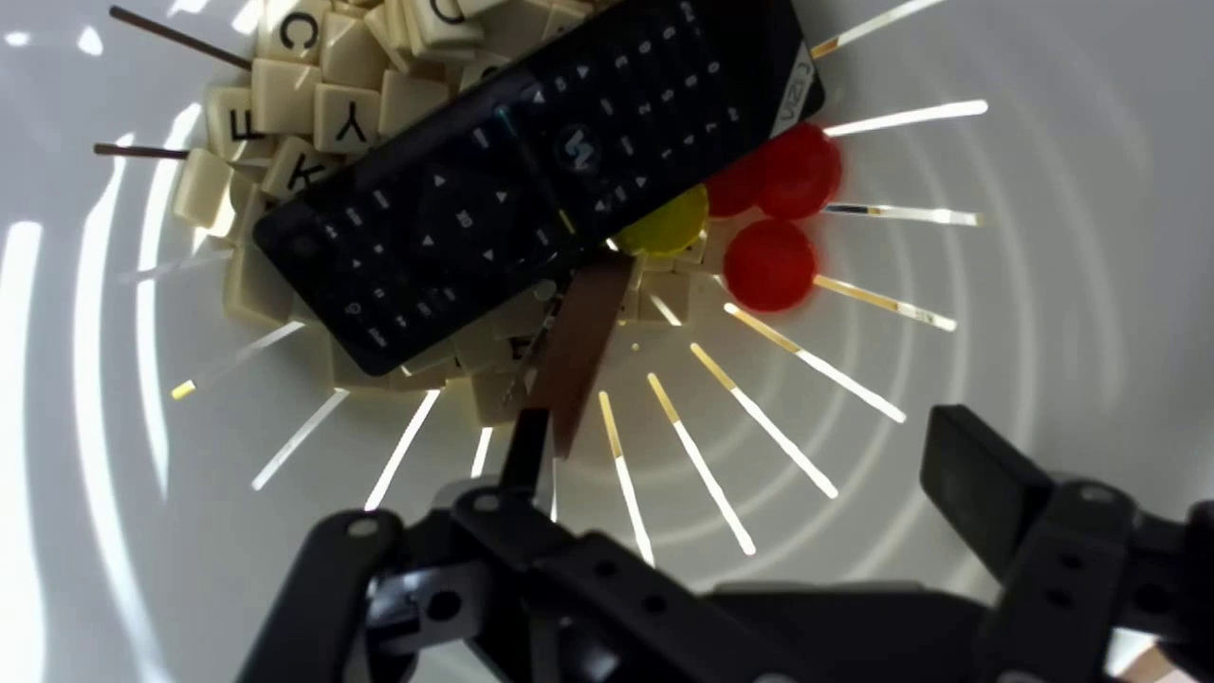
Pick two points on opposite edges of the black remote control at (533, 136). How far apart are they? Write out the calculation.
True size ~ 5.4 cm
Endpoints: (495, 74), (599, 244)
Size in the image = sqrt((599 - 495)**2 + (244 - 74)**2) = 199 px
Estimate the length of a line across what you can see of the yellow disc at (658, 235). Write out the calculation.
True size ~ 2.9 cm
Endpoints: (630, 253), (707, 207)
Size in the image = sqrt((707 - 630)**2 + (253 - 207)**2) = 90 px
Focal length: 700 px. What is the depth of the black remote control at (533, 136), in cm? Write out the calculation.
Depth = focal length * true size / size in the image = 700 * 5.4 / 199 = 19.0 cm
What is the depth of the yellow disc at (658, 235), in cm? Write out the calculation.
Depth = focal length * true size / size in the image = 700 * 2.9 / 90 = 22.6 cm
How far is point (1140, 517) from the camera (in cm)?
11.6
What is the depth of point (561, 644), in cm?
9.6
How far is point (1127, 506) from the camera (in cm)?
11.3
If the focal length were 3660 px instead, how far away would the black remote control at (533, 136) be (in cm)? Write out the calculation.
Depth = focal length * true size / size in the image = 3660 * 5.4 / 199 = 99.3 cm
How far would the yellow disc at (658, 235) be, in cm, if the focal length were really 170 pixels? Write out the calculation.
Depth = focal length * true size / size in the image = 170 * 2.9 / 90 = 5.5 cm
